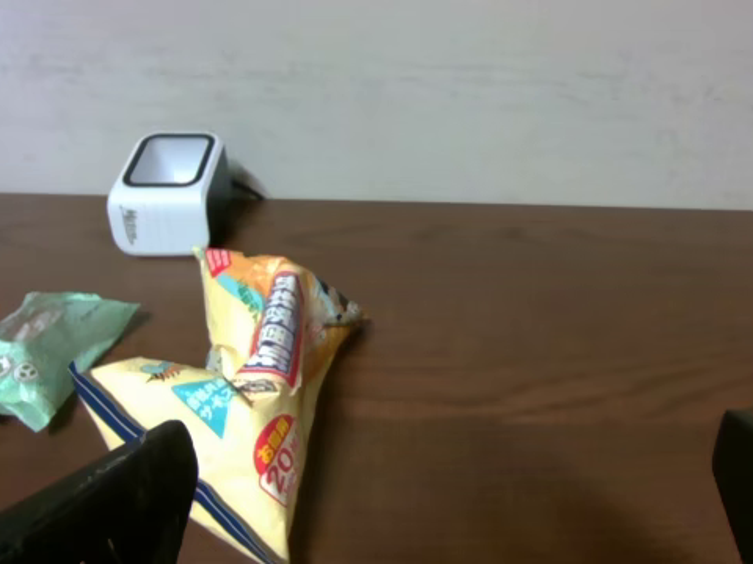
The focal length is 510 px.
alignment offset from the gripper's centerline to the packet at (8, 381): 25.1 cm to the left / 10.2 cm down
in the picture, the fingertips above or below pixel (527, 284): below
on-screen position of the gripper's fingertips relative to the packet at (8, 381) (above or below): below
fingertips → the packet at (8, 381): 31.7 cm
